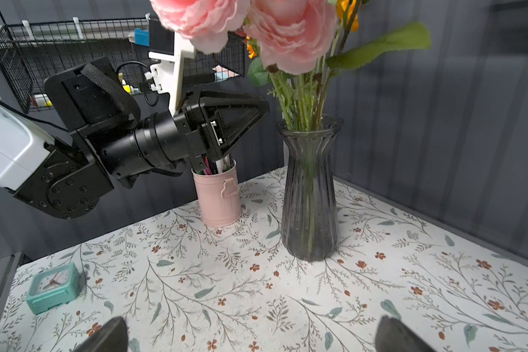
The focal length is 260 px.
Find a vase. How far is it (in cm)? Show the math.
Position in the image: (309, 229)
Opposite edges: (310, 131), (310, 261)
Size in the image = 261 − 131 = 130 px
Actual size ≈ 20.3 cm
Distance from the camera = focal length × actual size ÷ size in the image = 260 × 20.3 ÷ 130 = 40.6 cm
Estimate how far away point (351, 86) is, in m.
0.631
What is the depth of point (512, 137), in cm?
40.6
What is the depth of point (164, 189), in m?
0.669
